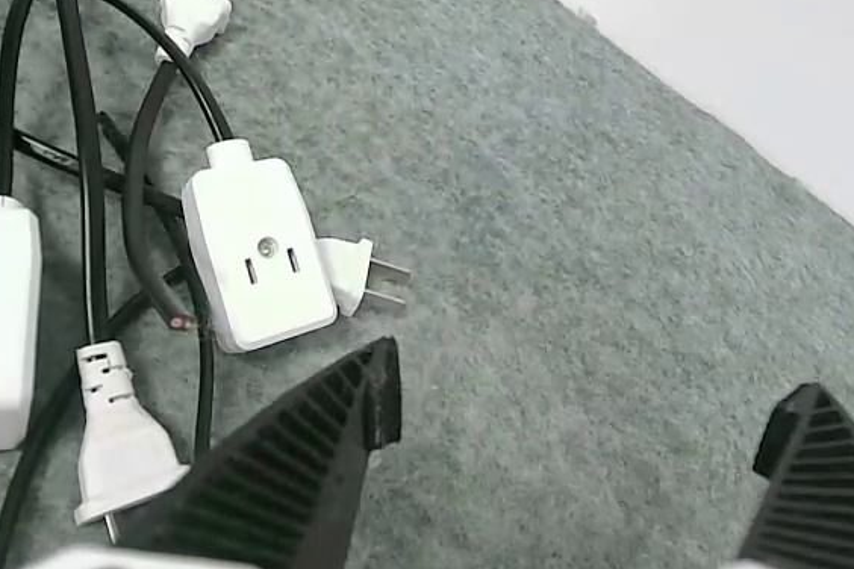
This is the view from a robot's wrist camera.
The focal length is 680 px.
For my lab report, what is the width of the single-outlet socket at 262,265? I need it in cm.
Roughly 3.4 cm
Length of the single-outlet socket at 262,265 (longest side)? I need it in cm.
Roughly 6.1 cm
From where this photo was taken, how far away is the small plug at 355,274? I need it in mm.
Roughly 220 mm
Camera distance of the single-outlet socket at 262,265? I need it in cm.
Roughly 19.9 cm
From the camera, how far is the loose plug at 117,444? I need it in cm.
Roughly 16.0 cm
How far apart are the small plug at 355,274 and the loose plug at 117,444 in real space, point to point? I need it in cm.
Roughly 8.4 cm
